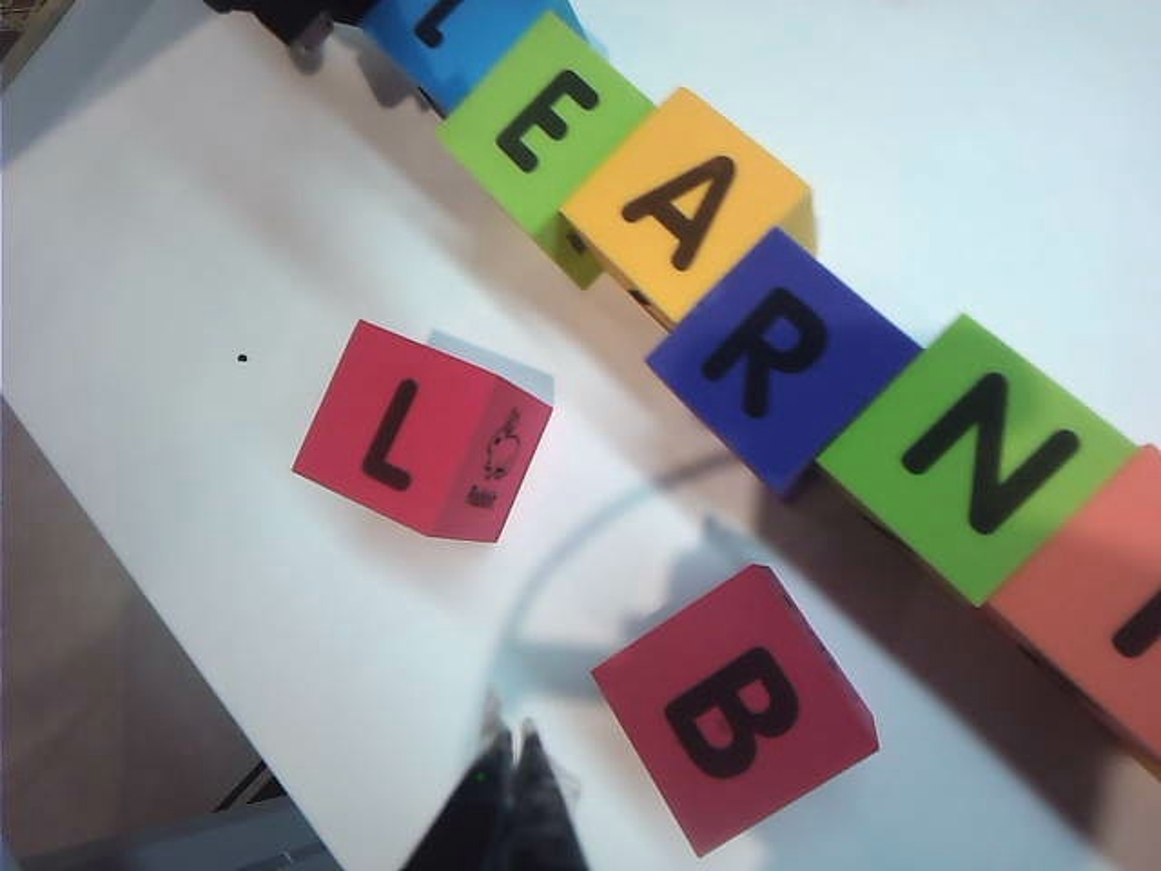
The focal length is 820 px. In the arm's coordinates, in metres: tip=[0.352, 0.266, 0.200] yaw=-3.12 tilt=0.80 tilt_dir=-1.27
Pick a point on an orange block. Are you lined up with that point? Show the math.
Orange block: at (692, 191)
Where the gripper would land if lowered straight down: (686, 679)
Gap right in the picture ≈ 0.003 m
Gap up in the picture ≈ 0.128 m
Picture right, in the arm's axes = (cos(yaw), sin(yaw)) = (cos(-3.12), sin(-3.12)) = (-1.000, -0.022)
Picture up, in the arm's axes = (-sin(yaw), cos(yaw)) = (0.022, -1.000)
Move = gap right · picture right + gap up · picture up = 0.003 · (-1.000, -0.022) + 0.128 · (0.022, -1.000) = (0.000, -0.128) m
Goal = tip + move = (0.352, 0.266) + (0.000, -0.128) = (0.352, 0.138) m
Distance to move = √(0.000² + (-0.128)²) = 0.128 m
Lined up (within 0.02 m)? 0.128 ≥ 0.02, so no
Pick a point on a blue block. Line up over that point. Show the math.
Blue block: at (780, 354)
Where the gripper would land if lowered straight down: (686, 679)
Gap right in the picture ≈ 0.026 m
Gap up in the picture ≈ 0.080 m
Picture right, in the arm's axes = (cos(yaw), sin(yaw)) = (cos(-3.12), sin(-3.12)) = (-1.000, -0.022)
Picture up, in the arm's axes = (-sin(yaw), cos(yaw)) = (0.022, -1.000)
Move = gap right · picture right + gap up · picture up = 0.026 · (-1.000, -0.022) + 0.080 · (0.022, -1.000) = (-0.024, -0.081) m
Goal = tip + move = (0.352, 0.266) + (-0.024, -0.081) = (0.328, 0.185) m
Distance to move = √((-0.024)² + (-0.081)²) = 0.084 m
Lined up before moving (within 0.02 m)? 0.084 ≥ 0.02, so no
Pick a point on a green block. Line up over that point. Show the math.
Green block: at (926, 503)
Where the gripper would land if lowered straight down: (686, 679)
Gap right in the picture ≈ 0.058 m
Gap up in the picture ≈ 0.043 m
Picture right, in the arm's axes = (cos(yaw), sin(yaw)) = (cos(-3.12), sin(-3.12)) = (-1.000, -0.022)
Picture up, in the arm's axes = (-sin(yaw), cos(yaw)) = (0.022, -1.000)
Move = gap right · picture right + gap up · picture up = 0.058 · (-1.000, -0.022) + 0.043 · (0.022, -1.000) = (-0.057, -0.044) m
Goal = tip + move = (0.352, 0.266) + (-0.057, -0.044) = (0.295, 0.222) m
Distance to move = √((-0.057)² + (-0.044)²) = 0.072 m
Lined up before moving (within 0.02 m)? 0.072 ≥ 0.02, so no
